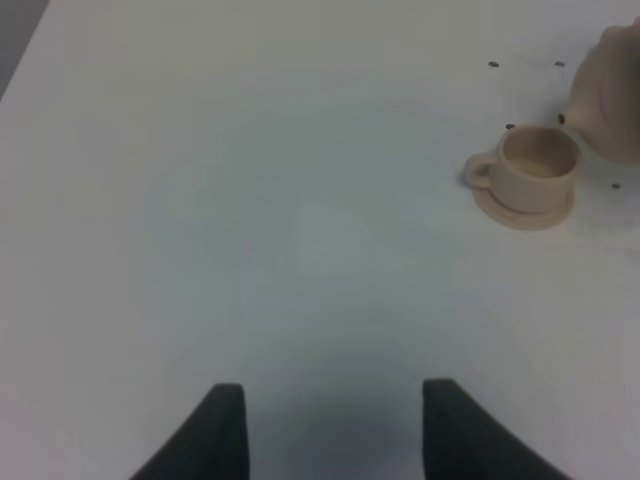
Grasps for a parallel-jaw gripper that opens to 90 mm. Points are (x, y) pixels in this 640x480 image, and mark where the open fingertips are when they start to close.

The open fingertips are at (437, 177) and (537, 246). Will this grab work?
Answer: No

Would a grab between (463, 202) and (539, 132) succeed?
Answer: Yes

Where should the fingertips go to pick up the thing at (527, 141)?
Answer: [[450, 157], [585, 194]]

